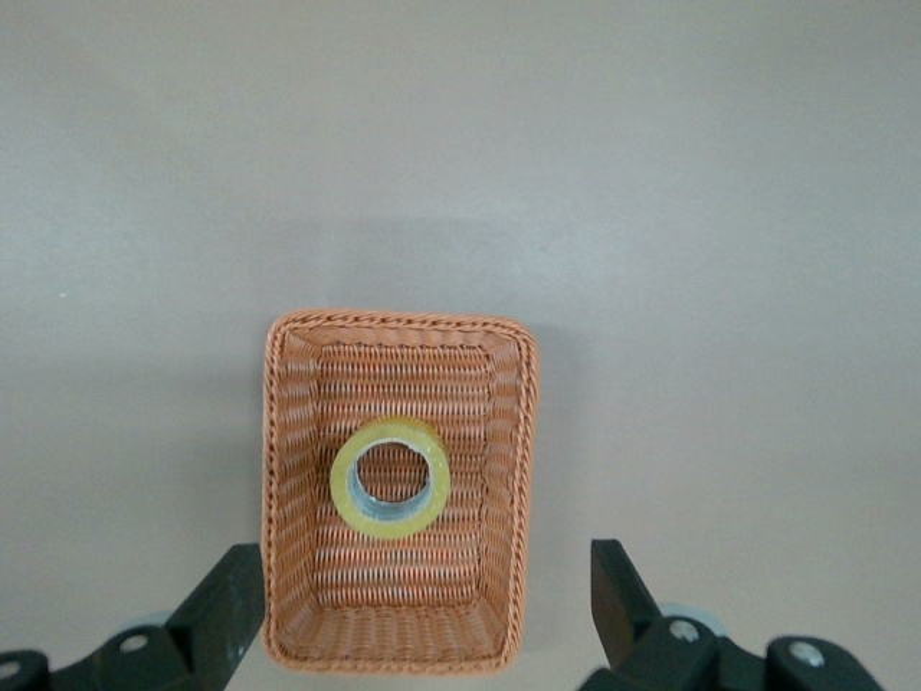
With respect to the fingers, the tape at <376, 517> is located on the left.
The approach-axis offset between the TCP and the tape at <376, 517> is 14 inches.
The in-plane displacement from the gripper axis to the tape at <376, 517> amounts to 3 inches to the left and 6 inches down.
